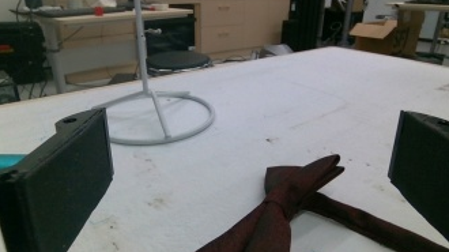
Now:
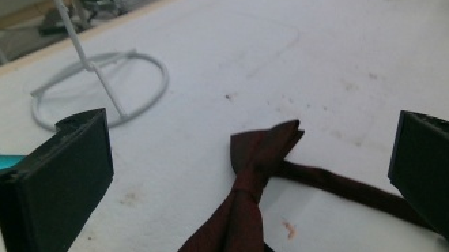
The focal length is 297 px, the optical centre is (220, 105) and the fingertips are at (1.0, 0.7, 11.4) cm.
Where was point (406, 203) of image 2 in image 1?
out of view
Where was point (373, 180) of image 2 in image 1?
[421, 235]
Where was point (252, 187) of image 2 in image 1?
[284, 202]
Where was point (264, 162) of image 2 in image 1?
[299, 185]
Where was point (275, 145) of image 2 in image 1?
[312, 173]
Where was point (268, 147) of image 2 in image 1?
[305, 174]
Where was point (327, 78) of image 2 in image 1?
[372, 140]
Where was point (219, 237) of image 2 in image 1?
[243, 240]
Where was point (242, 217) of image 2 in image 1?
[270, 222]
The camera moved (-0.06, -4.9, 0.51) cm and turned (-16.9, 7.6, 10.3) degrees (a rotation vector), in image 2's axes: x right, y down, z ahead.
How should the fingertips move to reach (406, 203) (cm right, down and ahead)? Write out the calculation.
Same point in image 1: out of view, so can't triangulate
Depth ~ 17.8 cm
Right of the camera ~ 11.3 cm
Down from the camera ~ 6.0 cm
Offset = (right, down, depth) - fingertips = (11.3, 6.0, 17.8) - (1.0, 0.7, 11.4) = (10.3, 5.3, 6.4) cm
If I closed now, would that point be between the fingertips? no
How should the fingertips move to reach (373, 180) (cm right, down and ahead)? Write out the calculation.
Same point in image 1: (421, 235)
Lens distortion: small
Corrected for the turn = (421, 235) rotated by (16.9, -7.6, -10.3) degrees = (368, 106)
Disparity in y = 106 - 180 = -74 px
Pixels from centre = 106 - 105 = 1 px
Depth = (focal length * move down - pixels from centre * move ahead) / disparity = (297 * (-4.9) - 1 * 0.51) / (-74) = (-1455.3 - 0.51) / (-74) = -1455.81 / (-74) = 19.7 cm
Right of the camera = (x - centre x) * depth / focal length = (373 - 220) * 19.7 / 297 = 10.1 cm
Down from the camera = (y - centre y) * depth / focal length = (180 - 105) * 19.7 / 297 = 5.0 cm
Offset = (right, down, depth) - fingertips = (10.1, 5.0, 19.7) - (1.0, 0.7, 11.4) = (9.1, 4.3, 8.3) cm
If I closed now, would that point be between the fingertips? no
